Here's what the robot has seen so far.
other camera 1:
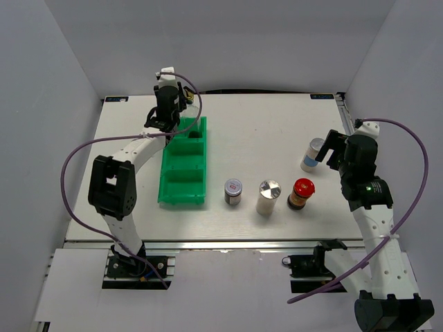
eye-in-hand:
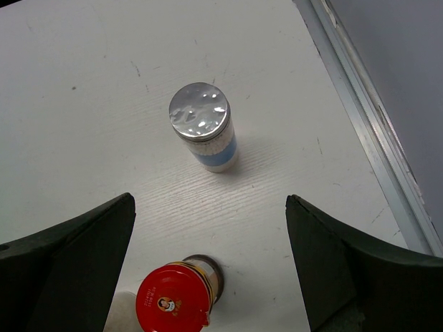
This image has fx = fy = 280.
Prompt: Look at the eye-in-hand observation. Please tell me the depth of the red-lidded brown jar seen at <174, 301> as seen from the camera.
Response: 9.4in

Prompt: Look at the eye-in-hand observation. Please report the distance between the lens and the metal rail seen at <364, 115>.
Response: 16.2in

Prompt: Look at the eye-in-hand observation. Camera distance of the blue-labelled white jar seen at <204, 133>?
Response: 10.2in

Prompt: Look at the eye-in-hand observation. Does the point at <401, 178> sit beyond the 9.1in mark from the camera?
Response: yes

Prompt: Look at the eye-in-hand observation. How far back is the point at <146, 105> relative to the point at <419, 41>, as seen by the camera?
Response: 4.3in

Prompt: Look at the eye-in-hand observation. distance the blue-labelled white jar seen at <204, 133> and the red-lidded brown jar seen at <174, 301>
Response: 5.9in

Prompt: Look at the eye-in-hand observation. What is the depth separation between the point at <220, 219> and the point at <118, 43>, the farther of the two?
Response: 3.4in

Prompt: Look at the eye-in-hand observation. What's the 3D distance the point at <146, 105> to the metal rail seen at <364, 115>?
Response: 13.0in

